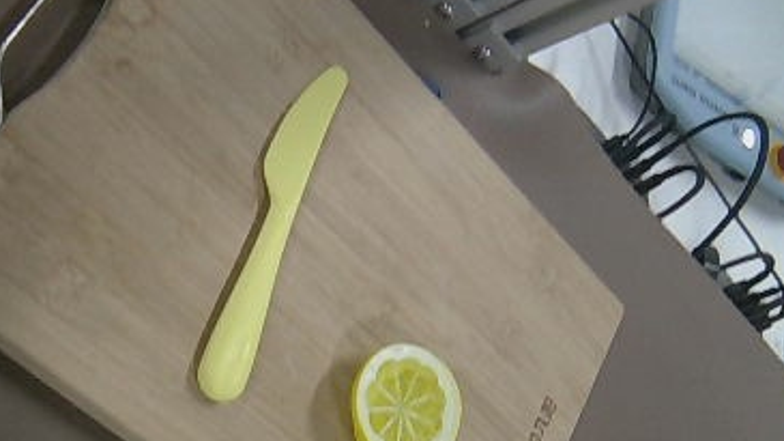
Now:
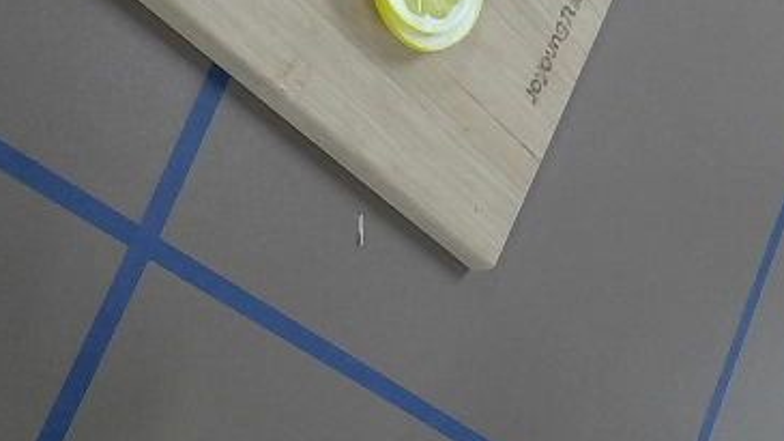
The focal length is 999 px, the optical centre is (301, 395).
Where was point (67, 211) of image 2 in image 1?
out of view
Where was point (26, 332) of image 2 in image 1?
out of view
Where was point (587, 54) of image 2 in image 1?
out of view
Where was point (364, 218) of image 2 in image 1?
out of view
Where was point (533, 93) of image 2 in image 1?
out of view
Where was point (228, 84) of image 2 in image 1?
out of view
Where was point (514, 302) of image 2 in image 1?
out of view
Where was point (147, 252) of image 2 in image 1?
out of view
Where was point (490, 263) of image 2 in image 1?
out of view
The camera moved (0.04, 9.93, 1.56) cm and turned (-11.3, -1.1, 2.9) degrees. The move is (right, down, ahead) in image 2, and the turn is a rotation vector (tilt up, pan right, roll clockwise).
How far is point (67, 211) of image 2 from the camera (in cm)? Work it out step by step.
Same point in image 1: out of view, so can't triangulate
Depth: about 39.4 cm
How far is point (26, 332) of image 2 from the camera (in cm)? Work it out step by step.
Same point in image 1: out of view, so can't triangulate
Depth: about 38.9 cm
